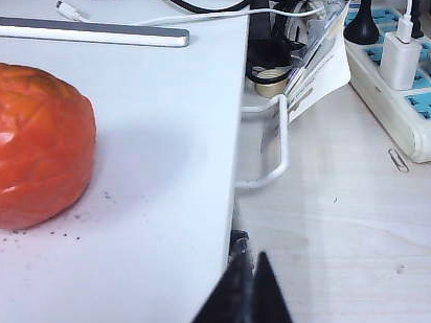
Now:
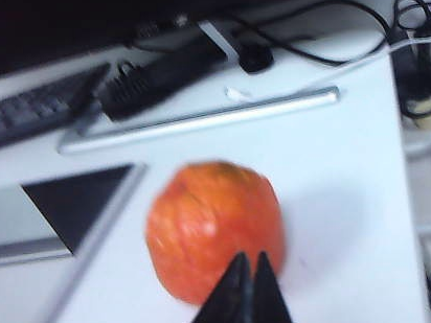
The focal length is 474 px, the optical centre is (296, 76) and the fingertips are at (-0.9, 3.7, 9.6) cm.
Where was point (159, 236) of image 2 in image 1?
out of view
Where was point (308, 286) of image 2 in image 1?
[107, 220]
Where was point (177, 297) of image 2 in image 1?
out of view
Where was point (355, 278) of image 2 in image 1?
[161, 218]
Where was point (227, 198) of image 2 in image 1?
[35, 109]
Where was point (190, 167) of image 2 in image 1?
out of view
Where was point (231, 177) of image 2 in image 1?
[47, 88]
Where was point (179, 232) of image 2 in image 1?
out of view
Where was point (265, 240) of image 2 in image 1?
[71, 164]
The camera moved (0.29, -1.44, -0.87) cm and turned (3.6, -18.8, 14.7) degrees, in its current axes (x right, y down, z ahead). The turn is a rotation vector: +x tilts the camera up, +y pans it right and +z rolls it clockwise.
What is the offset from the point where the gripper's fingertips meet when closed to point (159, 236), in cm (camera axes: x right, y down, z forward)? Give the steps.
Match in image 1: out of view, so can't triangulate
Depth by eye ≈ 24.0 cm
Right of the camera = (x − centre x) × depth ÷ focal length = (159 − 296) × 24.0 ÷ 474 = -6.9 cm
Down from the camera = (y − centre y) × depth ÷ focal length = (236 − 76) × 24.0 ÷ 474 = 8.1 cm
From the fingertips = (right, down, depth) − fingertips = (-6.9, 8.1, 24.0) − (-0.9, 3.7, 9.6) = (-6.0, 4.4, 14.4) cm
Between the fingers? no
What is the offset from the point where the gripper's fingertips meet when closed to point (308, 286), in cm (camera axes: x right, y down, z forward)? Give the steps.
Match in image 1: (107, 220)
Lens distortion: small
With the camera's turn undone = (107, 220) rotated by (-3.6, 18.8, -14.7) degrees = (312, 266)
Parallax in y = 266 − 286 = -20 px
Pixels from centre = 266 − 76 = 190 px
Depth = (focal length × move down − pixels from centre × move ahead) ÷ parallax = (474 × (-1.44) − 190 × (-0.87)) ÷ (-20) = (-682.56 − (-165.3)) ÷ (-20) = -517.26 ÷ (-20) = 25.9 cm
Right of the camera = (x − centre x) × depth ÷ focal length = (308 − 296) × 25.9 ÷ 474 = 0.7 cm
Down from the camera = (y − centre y) × depth ÷ focal length = (286 − 76) × 25.9 ÷ 474 = 11.5 cm
From the fingertips = (right, down, depth) − fingertips = (0.7, 11.5, 25.9) − (-0.9, 3.7, 9.6) = (1.6, 7.8, 16.3) cm
Between the fingers? no
